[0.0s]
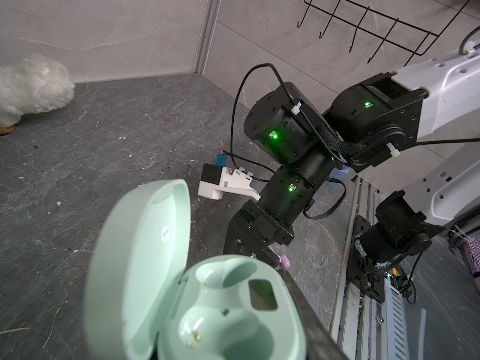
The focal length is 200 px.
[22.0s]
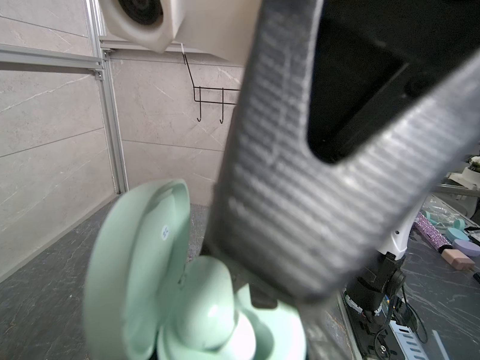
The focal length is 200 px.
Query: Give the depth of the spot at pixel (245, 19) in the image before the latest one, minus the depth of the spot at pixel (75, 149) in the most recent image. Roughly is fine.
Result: 10 cm
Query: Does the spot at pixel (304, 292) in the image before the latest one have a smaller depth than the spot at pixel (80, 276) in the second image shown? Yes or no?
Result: Yes
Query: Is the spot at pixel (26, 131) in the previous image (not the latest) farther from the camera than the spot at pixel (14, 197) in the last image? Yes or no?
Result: No
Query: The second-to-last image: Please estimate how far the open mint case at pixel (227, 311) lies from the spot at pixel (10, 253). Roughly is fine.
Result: 31 cm
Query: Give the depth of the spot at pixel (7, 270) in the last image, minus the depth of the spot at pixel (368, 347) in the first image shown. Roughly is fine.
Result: 12 cm
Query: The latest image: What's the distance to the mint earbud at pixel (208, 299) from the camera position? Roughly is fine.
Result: 5 cm
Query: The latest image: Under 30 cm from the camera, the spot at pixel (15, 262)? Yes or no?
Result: No
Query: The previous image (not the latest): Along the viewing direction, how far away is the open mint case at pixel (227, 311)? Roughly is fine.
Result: 6 cm
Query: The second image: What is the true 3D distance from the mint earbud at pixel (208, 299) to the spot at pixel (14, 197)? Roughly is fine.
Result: 65 cm
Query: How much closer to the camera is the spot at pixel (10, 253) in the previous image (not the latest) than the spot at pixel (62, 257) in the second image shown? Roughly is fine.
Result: 25 cm
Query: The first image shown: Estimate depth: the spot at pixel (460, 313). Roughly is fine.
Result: 45 cm
